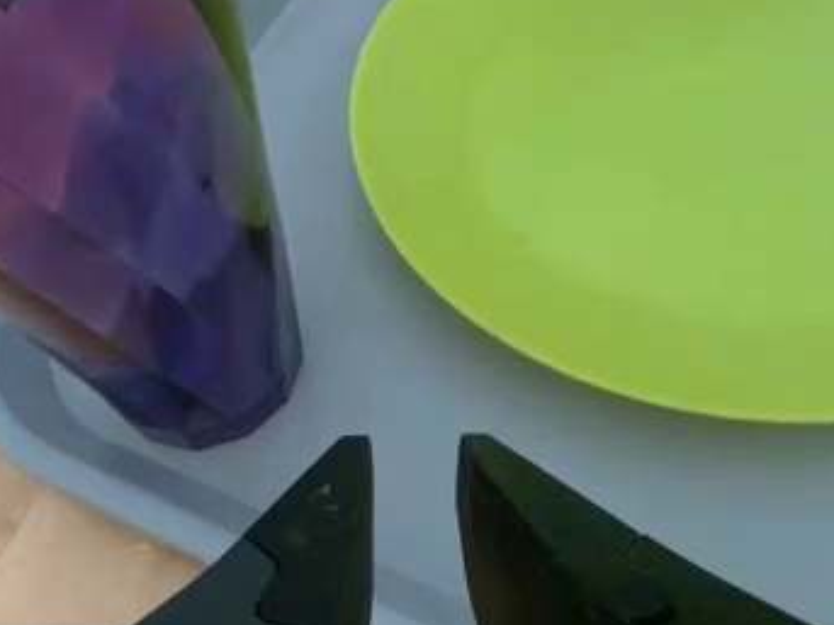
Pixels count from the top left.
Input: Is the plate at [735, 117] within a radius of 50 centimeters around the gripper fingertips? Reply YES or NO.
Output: YES
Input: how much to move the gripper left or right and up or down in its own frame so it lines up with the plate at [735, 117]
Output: right 12.3 centimeters, up 3.7 centimeters
